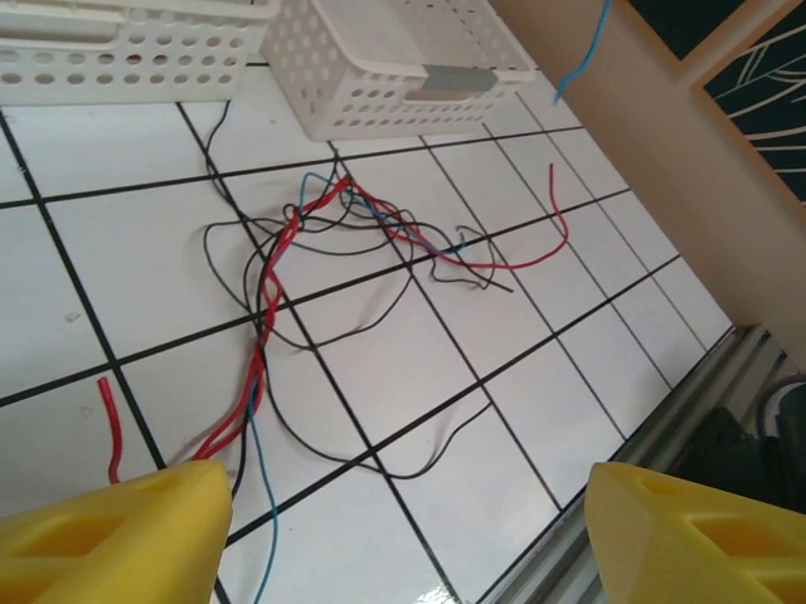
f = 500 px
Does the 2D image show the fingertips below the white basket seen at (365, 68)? yes
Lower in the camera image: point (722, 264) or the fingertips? the fingertips
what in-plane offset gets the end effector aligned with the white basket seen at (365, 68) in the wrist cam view left 0.025m and up 0.067m
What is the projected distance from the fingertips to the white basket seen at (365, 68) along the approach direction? roughly 0.280m
